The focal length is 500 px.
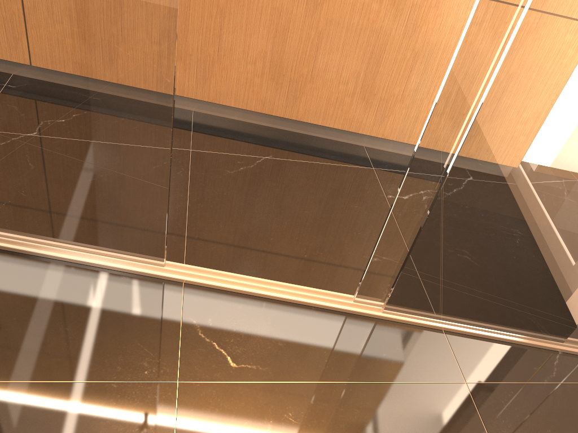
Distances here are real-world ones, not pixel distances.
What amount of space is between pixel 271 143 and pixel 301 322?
4.06 ft

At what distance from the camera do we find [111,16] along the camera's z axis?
1.32 meters

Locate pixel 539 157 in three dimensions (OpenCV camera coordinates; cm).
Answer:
(73, -17, 147)

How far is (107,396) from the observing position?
1.48 meters

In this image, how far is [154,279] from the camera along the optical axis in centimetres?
186

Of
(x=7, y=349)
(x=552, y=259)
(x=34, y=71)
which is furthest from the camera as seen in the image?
(x=552, y=259)

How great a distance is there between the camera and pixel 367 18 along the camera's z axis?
2453 mm

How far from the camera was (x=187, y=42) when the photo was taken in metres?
2.59

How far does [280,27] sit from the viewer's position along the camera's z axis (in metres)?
2.51

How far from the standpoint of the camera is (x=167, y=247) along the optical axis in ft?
6.58

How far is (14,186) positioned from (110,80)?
57cm

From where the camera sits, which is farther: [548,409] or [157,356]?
[548,409]

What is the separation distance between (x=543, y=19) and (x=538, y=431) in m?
1.31

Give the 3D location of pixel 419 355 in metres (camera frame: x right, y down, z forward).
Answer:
(0.48, 0.51, 1.83)

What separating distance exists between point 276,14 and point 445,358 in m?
1.76

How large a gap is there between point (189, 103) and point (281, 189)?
0.84m

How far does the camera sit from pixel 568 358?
196cm

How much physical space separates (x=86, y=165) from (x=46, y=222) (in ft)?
1.09

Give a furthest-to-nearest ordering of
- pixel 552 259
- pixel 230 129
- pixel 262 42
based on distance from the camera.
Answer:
pixel 230 129
pixel 262 42
pixel 552 259

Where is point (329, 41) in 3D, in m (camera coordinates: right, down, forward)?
(0.20, -0.89, 2.53)

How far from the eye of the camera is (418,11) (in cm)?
242

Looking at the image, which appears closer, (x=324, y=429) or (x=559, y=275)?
(x=324, y=429)

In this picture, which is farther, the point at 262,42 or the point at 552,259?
the point at 262,42
